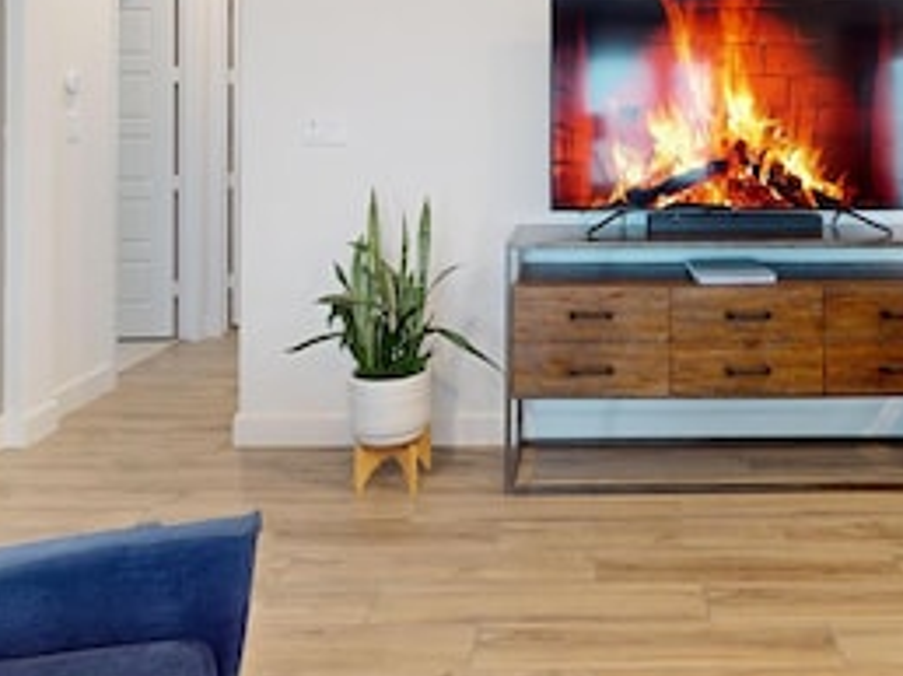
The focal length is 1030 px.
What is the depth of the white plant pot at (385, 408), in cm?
316.6
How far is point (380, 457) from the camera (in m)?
3.213
